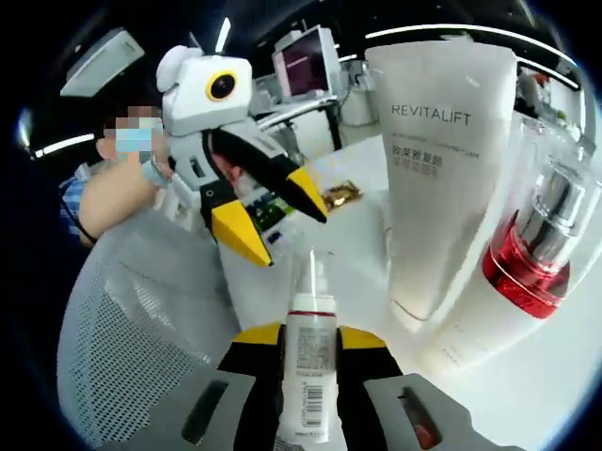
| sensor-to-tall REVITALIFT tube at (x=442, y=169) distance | 6 centimetres. |
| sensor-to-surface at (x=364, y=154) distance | 43 centimetres. |
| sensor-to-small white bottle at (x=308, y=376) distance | 8 centimetres. |
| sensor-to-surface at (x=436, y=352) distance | 9 centimetres. |
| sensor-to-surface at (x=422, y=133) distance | 6 centimetres. |
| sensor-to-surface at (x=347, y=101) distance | 300 centimetres. |
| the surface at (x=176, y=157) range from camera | 12 centimetres. |
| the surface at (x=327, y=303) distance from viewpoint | 11 centimetres. |
